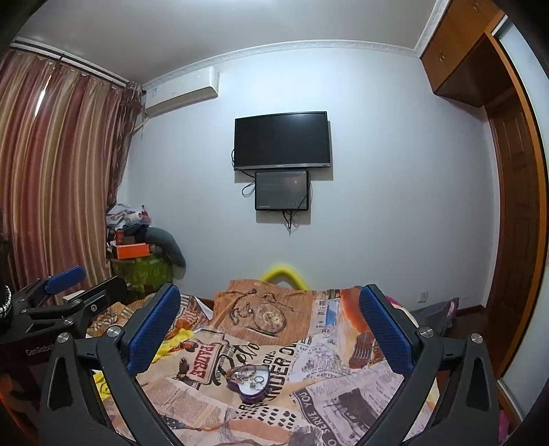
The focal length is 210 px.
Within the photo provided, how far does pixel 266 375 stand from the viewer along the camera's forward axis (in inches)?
15.40

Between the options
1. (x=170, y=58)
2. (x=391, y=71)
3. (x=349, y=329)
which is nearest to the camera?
(x=349, y=329)

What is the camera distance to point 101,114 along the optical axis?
1347mm

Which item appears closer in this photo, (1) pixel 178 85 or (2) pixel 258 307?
(2) pixel 258 307

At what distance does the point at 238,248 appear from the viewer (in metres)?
1.699

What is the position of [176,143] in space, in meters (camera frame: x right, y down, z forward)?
(-0.865, -0.793, 1.781)

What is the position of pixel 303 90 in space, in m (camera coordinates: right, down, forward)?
(0.293, -1.128, 1.471)

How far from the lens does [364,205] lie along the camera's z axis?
4.734ft

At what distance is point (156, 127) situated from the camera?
6.025ft

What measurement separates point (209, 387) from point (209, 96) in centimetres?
207.6

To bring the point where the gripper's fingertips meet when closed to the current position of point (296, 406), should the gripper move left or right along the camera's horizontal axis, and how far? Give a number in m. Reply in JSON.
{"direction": "right", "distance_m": 0.053}

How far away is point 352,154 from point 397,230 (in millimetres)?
668

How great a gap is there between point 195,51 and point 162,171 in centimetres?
128.2

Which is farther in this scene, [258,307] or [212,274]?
[212,274]

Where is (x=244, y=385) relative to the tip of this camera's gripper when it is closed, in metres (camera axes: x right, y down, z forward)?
(-0.051, 0.304, 0.229)

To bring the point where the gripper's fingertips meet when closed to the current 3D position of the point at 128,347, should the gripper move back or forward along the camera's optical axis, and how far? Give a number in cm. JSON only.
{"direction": "back", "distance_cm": 6.3}

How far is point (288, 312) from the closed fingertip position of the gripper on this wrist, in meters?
0.754

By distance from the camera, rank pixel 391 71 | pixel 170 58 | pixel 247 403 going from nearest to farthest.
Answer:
pixel 247 403 < pixel 391 71 < pixel 170 58

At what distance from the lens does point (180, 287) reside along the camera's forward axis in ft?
6.144

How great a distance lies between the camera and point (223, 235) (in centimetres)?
172.1

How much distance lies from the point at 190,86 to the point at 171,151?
0.655m

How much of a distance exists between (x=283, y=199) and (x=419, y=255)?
118.0 cm

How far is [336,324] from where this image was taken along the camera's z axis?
0.730 metres

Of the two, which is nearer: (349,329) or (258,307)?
(349,329)

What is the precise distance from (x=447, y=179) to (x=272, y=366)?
5.966 ft

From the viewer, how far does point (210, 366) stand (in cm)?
43.5

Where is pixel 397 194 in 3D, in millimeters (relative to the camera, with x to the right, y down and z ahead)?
(976, -247, 1372)
